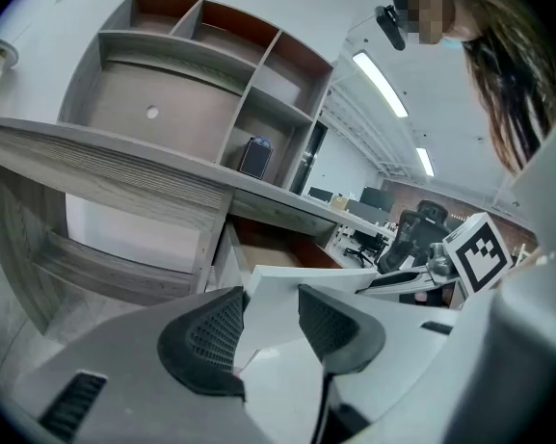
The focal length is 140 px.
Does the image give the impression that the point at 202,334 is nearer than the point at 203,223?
Yes

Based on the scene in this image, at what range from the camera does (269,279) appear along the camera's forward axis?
0.104 m

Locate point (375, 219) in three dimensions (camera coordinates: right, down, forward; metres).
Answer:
(1.481, -0.037, 2.002)

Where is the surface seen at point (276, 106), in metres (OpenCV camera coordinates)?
(-0.002, -0.396, 0.417)

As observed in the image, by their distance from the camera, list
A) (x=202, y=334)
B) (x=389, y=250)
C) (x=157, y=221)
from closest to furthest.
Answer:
(x=202, y=334) → (x=157, y=221) → (x=389, y=250)

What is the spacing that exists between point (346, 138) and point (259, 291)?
4.422m

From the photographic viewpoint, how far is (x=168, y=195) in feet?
0.454

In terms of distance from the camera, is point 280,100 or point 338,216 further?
point 280,100

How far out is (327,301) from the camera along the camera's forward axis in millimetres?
86

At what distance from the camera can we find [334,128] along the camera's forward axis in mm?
3191

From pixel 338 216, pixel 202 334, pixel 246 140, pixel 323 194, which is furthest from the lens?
pixel 323 194

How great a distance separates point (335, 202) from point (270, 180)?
234.3 centimetres

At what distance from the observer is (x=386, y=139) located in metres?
2.706

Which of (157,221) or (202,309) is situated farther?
(157,221)

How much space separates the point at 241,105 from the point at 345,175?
4.233m

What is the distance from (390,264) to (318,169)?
294.1 cm

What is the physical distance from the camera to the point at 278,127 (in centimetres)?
52.7

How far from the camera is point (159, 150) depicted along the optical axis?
0.089 meters

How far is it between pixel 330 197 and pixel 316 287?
303.0cm

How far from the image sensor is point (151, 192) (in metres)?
0.129

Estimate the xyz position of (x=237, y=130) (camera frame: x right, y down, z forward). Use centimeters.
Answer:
(-14.8, -34.2, 47.4)

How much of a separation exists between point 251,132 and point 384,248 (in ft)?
5.513

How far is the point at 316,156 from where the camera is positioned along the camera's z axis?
3.414m
